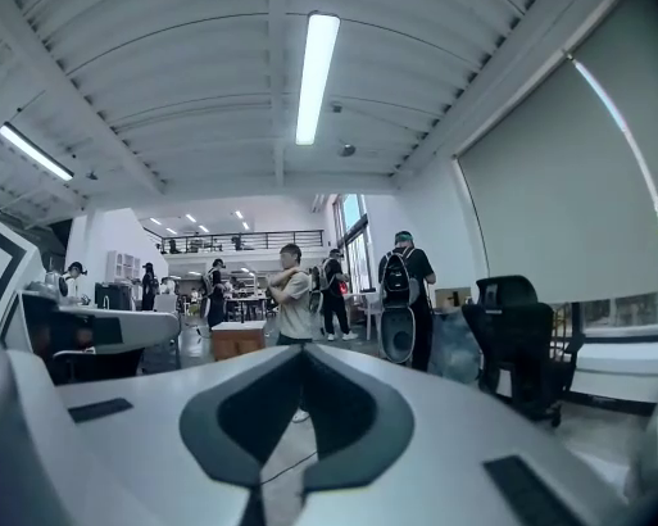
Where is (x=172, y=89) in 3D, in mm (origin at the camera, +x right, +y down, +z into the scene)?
(-1291, -1486, 944)

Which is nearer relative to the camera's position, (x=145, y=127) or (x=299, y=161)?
(x=145, y=127)

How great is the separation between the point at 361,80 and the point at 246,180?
1950 millimetres

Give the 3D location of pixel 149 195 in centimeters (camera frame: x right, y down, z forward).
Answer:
(-267.9, -99.2, 206.8)

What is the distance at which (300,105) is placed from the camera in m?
1.243

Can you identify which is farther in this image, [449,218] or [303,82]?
[449,218]

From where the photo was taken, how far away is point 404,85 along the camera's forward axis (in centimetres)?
139.8

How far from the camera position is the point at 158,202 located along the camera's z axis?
85.96 inches

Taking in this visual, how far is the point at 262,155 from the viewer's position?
2.148 m

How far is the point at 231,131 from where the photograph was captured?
1.642m

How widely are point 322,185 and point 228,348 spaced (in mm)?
2544

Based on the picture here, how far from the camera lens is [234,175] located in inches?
94.49

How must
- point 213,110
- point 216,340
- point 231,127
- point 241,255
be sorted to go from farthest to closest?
point 241,255, point 216,340, point 231,127, point 213,110

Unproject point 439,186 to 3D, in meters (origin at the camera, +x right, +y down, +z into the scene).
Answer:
(1.469, -0.970, 2.294)

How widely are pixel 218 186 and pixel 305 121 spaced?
5.624ft

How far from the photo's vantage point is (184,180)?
2.199 meters

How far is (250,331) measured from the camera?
6.664 ft

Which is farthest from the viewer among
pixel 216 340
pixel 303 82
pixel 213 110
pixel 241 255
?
pixel 241 255

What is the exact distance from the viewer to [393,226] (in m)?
3.380

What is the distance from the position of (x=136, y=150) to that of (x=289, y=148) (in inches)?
75.38

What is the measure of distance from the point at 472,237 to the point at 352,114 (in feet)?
6.246

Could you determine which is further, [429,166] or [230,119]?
[429,166]

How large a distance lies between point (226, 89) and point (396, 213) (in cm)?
299.1
